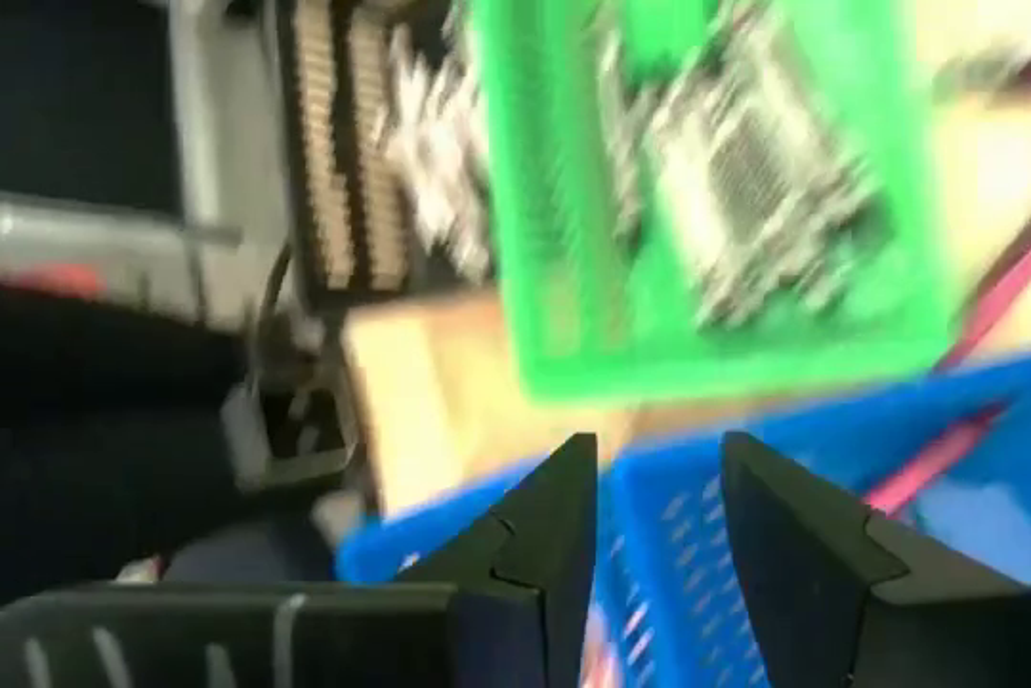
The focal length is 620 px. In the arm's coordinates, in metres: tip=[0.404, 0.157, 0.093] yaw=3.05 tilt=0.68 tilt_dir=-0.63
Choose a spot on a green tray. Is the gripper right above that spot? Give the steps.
Green tray: pixel (600, 302)
Going straight down, the gripper lands at: (820, 400)
Error right in the picture ≈ -0.066 m
Error up in the picture ≈ 0.030 m
Picture right, in the arm's axes = (cos(yaw), sin(yaw)) = (cos(3.05), sin(3.05)) = (-0.996, 0.091)
Picture up, in the arm's axes = (-sin(yaw), cos(yaw)) = (-0.091, -0.996)
Move = error right × picture right + error up × picture up = -0.066 × (-0.996, 0.091) + 0.030 × (-0.091, -0.996) = (0.063, -0.036) m
Goal = tip + move = (0.404, 0.157) + (0.063, -0.036) = (0.467, 0.121) m
Distance to move = √(0.063² + (-0.036)²) = 0.073 m
Lined up (within 0.02 m)? 0.073 ≥ 0.02, so no
